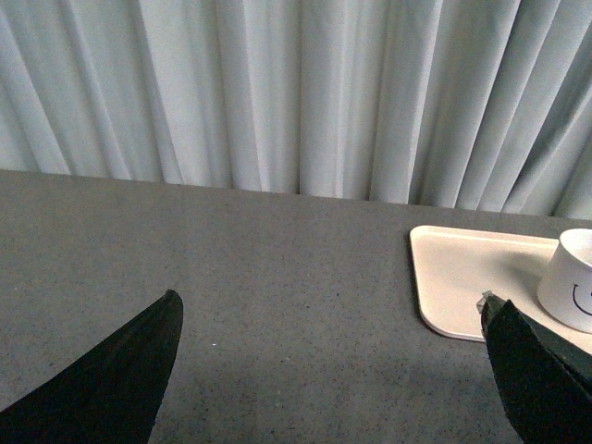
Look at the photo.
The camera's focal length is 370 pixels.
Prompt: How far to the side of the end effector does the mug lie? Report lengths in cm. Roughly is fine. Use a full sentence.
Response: To be in line with the mug, the fingertips should slide 29 centimetres to the right.

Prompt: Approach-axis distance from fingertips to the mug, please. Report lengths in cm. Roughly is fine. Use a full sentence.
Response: The along-axis distance from the fingertips to the mug works out to 23 centimetres.

